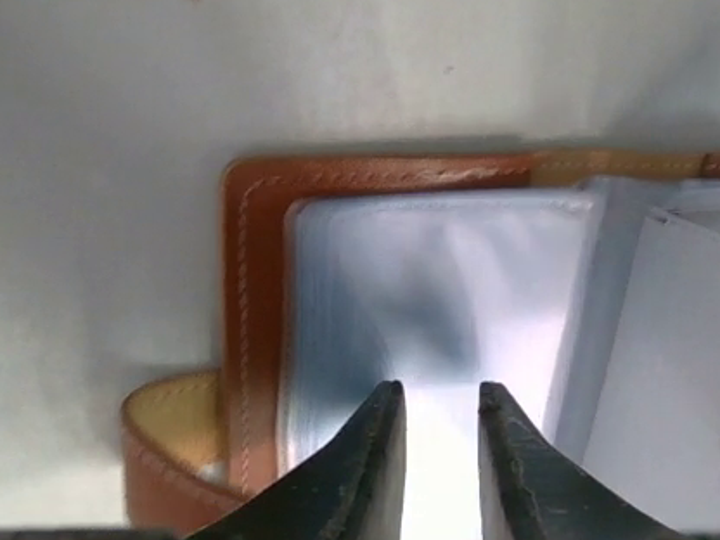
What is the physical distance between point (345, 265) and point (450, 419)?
0.158 feet

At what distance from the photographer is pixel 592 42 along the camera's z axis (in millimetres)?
137

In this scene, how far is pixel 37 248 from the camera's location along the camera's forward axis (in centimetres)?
11.9

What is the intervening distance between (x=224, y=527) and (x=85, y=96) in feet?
0.214

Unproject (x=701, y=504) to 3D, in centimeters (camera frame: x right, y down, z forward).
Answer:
(7.2, 4.9, 14.7)

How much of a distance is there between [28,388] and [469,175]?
8.4 centimetres

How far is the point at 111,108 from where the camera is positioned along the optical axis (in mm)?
113

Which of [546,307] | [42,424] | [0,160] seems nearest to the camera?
[0,160]

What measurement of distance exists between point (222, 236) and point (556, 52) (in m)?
0.069

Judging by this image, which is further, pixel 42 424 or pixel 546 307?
pixel 546 307

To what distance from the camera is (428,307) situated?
0.144 metres

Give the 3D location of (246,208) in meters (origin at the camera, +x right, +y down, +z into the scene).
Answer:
(-0.018, -0.010, 0.124)

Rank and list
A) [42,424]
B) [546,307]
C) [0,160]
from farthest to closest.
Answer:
[546,307], [42,424], [0,160]

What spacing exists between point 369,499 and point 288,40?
70 millimetres

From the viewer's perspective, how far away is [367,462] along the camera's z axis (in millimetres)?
99

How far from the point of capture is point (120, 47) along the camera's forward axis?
11.0 cm

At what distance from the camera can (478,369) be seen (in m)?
0.156

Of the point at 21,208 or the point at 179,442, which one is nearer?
the point at 21,208

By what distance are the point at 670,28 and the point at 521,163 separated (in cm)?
4.0

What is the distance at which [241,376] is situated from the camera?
136 mm

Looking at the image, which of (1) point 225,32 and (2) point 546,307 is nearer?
(1) point 225,32

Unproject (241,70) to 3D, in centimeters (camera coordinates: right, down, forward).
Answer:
(-1.8, -3.0, 11.7)

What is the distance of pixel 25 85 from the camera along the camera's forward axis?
10.8cm
